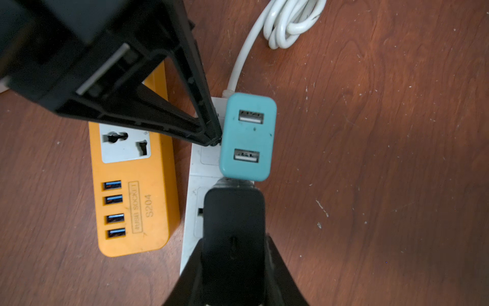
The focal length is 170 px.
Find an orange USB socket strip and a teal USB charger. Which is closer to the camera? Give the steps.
Orange USB socket strip: at (132, 185), depth ≈ 12.1 cm
Teal USB charger: at (247, 136), depth ≈ 8.5 cm
Depths: 8.5 < 12.1
Closer: teal USB charger
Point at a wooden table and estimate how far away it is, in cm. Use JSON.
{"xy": [370, 158], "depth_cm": 17.2}
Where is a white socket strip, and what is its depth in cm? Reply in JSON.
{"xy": [194, 169], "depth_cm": 12.5}
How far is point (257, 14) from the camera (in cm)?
16.9
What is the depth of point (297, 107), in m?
0.168
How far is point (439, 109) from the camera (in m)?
0.182
